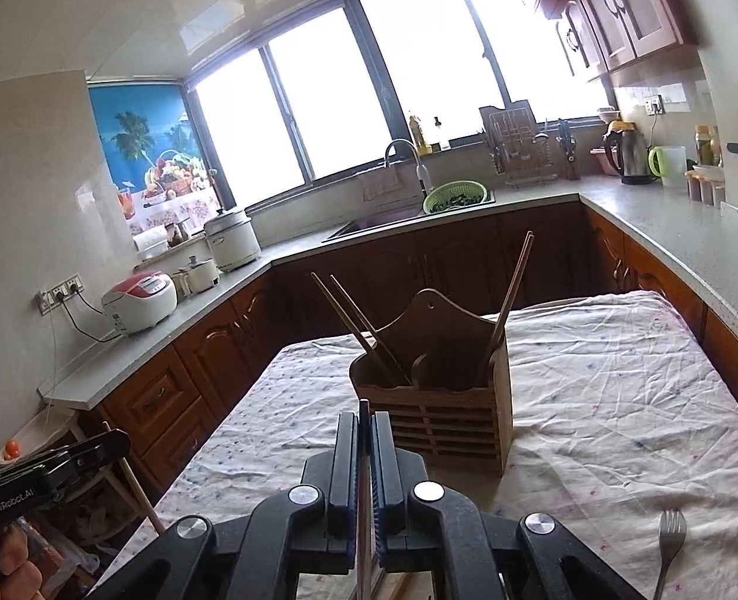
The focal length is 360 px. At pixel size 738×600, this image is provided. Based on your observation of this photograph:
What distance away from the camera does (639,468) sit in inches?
10.07

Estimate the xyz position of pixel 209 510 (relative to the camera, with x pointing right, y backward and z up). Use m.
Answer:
(-0.210, -0.384, -0.272)

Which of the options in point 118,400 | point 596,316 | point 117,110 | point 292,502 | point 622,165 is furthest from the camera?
point 117,110

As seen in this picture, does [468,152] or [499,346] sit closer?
[499,346]

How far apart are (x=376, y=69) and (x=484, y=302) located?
4.973 ft

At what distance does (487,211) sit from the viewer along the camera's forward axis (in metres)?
1.338

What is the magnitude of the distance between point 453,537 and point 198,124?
286.7 cm

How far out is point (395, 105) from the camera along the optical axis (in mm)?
1935

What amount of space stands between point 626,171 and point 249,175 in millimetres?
2308

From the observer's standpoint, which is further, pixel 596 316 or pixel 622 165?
pixel 622 165

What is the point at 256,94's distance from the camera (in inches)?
83.63

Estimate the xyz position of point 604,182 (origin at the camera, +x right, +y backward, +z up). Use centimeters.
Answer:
(100.7, -126.6, 52.4)

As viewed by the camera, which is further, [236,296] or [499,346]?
[236,296]

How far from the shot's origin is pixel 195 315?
4.113 feet

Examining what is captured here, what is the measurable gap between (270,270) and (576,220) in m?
1.388

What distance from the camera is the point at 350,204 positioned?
208.4 centimetres

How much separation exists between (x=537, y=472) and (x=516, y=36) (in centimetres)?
221.5

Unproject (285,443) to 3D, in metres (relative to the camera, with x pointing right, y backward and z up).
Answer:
(-0.121, -0.485, -0.206)

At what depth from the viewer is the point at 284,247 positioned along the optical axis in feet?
6.615

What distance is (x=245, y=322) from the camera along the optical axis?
1.512 m

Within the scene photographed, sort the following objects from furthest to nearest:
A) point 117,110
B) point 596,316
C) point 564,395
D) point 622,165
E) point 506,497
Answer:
point 117,110 > point 622,165 > point 596,316 > point 564,395 > point 506,497

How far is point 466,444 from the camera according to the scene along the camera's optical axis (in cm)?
32.9

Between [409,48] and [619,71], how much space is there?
1266 millimetres
